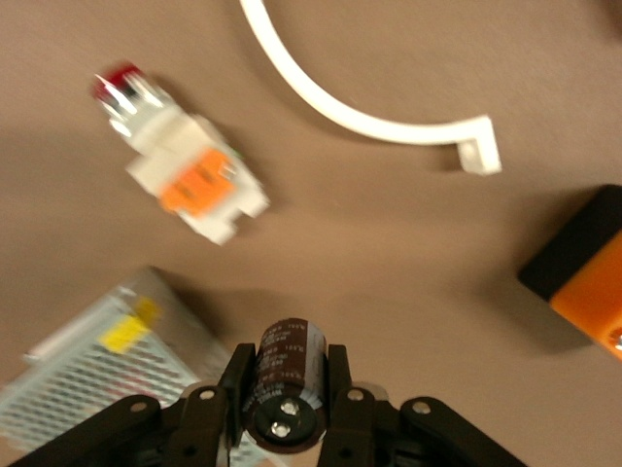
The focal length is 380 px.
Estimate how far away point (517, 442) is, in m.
0.242
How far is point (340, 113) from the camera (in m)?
0.163
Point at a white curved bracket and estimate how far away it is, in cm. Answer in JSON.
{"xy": [473, 133], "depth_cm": 16.4}
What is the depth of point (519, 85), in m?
0.176
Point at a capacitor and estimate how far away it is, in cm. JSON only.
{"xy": [284, 409], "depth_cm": 12.8}
